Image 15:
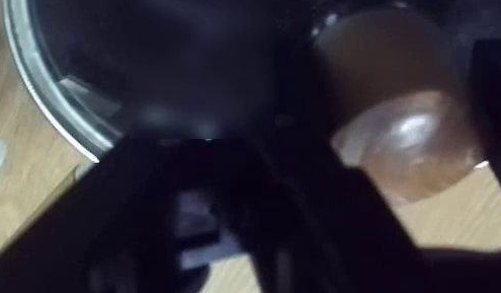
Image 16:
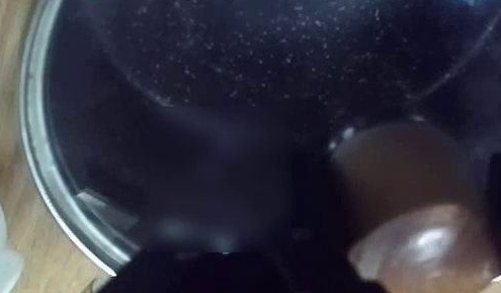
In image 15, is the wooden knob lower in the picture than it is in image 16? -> no
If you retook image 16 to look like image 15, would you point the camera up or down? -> down
